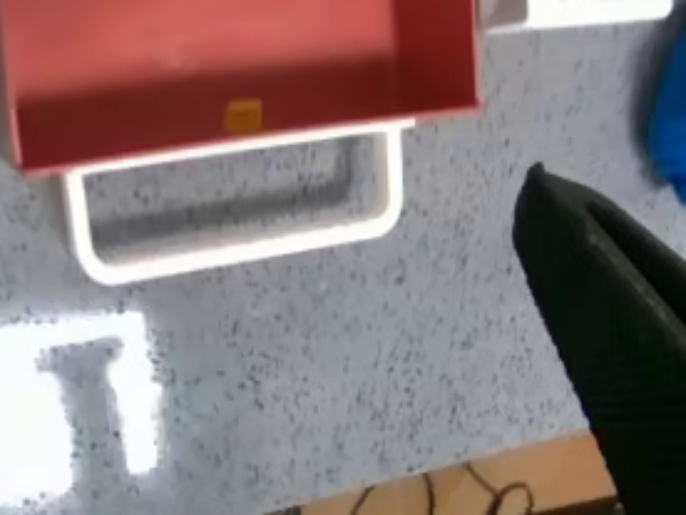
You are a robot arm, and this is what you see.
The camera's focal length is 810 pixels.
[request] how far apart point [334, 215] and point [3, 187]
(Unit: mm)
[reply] 160 mm.
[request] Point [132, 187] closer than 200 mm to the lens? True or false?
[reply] False.
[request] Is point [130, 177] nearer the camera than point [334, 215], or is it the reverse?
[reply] Point [130, 177].
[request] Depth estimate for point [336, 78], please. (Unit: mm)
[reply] 388 mm.
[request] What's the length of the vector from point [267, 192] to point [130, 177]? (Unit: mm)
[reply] 67 mm.
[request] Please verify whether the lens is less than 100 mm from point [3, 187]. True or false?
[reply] False.
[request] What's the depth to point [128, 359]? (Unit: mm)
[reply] 361 mm.
